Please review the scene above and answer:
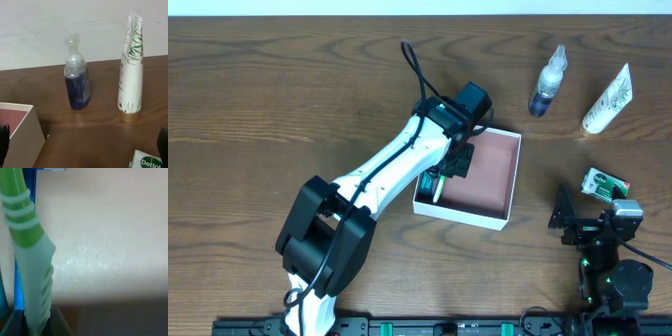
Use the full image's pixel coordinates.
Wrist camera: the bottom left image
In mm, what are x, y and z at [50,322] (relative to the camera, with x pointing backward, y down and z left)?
(-81, 22, 11)

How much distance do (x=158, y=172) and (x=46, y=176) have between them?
0.217 ft

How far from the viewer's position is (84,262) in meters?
0.172

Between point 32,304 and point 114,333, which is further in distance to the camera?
point 114,333

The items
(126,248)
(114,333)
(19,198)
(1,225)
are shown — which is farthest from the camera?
(114,333)

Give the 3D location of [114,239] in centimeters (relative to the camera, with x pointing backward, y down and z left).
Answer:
(-17.0, -0.8, -1.8)

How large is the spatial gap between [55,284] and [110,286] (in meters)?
0.037

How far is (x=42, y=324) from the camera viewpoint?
8.6cm

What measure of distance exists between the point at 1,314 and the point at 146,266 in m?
0.102

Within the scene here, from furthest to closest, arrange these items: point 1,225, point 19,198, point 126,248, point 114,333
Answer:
point 114,333 → point 126,248 → point 1,225 → point 19,198

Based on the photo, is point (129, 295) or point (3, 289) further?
point (129, 295)

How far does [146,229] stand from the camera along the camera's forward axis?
17.2 cm

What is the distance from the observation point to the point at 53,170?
0.144 m

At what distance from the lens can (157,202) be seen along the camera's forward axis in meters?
0.166

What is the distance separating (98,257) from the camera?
0.173 metres

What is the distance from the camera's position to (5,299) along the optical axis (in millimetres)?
170

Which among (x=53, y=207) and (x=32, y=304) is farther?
(x=53, y=207)

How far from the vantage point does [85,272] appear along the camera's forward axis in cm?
17.6

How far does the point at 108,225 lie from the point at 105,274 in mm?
34

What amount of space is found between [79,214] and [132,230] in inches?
1.41

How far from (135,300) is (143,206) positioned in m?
0.068

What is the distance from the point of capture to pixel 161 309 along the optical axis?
7.90 inches

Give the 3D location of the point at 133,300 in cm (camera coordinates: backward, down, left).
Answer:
(-19.3, 3.3, -3.3)
